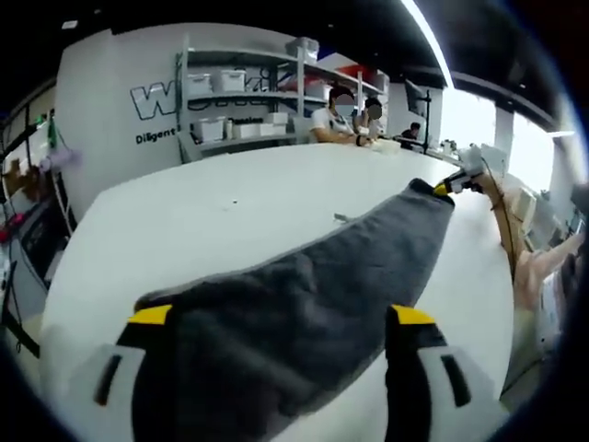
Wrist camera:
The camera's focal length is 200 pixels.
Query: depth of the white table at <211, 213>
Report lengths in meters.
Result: 0.379 m.
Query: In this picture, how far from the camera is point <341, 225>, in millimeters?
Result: 340 mm.
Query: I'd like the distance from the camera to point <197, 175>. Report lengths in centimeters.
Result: 62.5 cm.
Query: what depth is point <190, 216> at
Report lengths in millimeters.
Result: 365 mm.
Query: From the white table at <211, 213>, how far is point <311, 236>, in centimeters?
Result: 21.3 cm.
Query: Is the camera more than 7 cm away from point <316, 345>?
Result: Yes.
